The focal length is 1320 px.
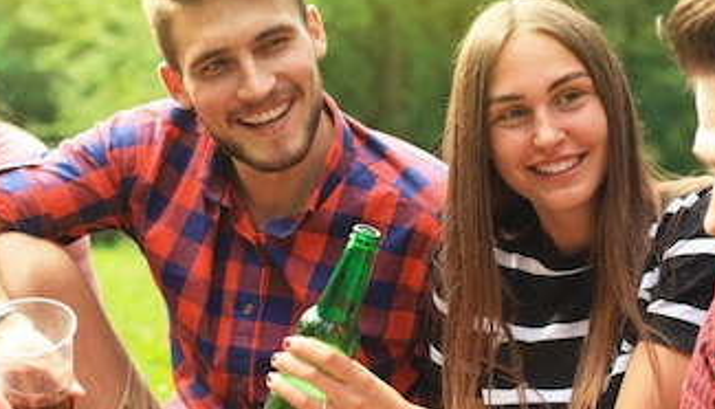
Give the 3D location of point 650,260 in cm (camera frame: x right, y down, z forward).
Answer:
(59, 11, 276)

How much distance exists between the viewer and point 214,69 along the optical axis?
3046 mm

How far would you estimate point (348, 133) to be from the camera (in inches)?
124

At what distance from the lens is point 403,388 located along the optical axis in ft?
10.2

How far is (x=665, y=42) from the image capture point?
2.06 m

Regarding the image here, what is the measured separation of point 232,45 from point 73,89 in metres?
25.7

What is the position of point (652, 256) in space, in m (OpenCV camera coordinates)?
(0.60, 0.10, 2.76)

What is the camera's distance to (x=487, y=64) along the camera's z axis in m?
2.87

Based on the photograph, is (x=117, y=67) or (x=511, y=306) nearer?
(x=511, y=306)

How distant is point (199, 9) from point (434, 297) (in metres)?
0.85

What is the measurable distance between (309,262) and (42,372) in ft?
2.49

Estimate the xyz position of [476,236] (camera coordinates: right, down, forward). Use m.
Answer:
(0.25, 0.07, 2.84)

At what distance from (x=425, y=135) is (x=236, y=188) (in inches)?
865

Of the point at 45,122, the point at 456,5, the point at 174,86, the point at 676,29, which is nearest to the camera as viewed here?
the point at 676,29

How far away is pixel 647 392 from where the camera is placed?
2.60 metres

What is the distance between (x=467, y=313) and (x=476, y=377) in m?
0.14

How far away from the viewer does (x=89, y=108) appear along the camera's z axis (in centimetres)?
2732

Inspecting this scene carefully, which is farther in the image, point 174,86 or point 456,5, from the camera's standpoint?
point 456,5

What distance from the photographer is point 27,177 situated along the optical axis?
3227 millimetres

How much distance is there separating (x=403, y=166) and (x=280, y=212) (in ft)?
1.03

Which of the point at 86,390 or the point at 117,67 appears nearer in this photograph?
the point at 86,390

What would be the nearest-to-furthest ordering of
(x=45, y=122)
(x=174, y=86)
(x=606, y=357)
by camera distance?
(x=606, y=357)
(x=174, y=86)
(x=45, y=122)

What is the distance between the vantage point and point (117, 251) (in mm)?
17449
